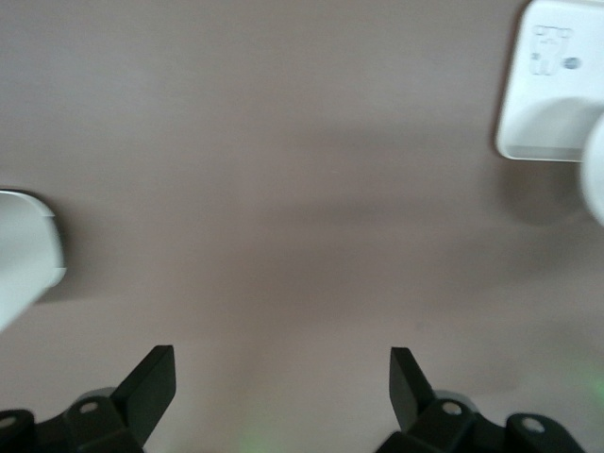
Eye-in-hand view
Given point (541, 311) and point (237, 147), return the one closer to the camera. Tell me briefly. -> Measured from the camera, the closer of point (541, 311) and point (237, 147) is point (237, 147).
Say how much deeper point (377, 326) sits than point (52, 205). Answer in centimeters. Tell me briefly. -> Along the optical axis, point (377, 326) is offset behind point (52, 205) by 15.7 centimeters.
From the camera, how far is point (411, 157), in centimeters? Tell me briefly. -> The estimated depth of point (411, 157) from the camera is 53.5 centimeters.
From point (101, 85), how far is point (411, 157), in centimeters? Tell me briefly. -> A straight line from point (101, 85) to point (411, 157) would be 41.7 centimeters long.
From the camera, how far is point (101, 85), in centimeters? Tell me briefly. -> The depth of point (101, 85) is 43.1 centimeters.
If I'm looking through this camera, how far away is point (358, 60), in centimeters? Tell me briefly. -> Point (358, 60) appears at a camera distance of 47.8 centimeters.
